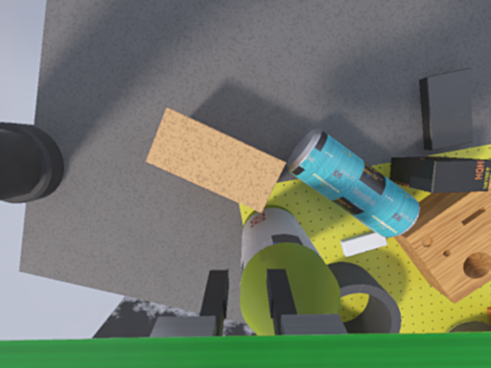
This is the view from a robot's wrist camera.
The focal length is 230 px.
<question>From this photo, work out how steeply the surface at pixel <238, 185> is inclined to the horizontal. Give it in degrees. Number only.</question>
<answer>0</answer>
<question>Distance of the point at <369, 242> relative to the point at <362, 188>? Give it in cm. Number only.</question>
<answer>9.4</answer>
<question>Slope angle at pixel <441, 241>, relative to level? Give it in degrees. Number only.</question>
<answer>0</answer>
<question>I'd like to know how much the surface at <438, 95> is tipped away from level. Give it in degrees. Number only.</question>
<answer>0</answer>
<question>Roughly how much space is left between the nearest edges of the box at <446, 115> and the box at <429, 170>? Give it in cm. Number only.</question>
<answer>0.7</answer>
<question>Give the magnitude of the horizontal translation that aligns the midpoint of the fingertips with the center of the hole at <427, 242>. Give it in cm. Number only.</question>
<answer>19.6</answer>
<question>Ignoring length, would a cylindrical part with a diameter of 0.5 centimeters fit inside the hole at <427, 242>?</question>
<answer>Yep</answer>
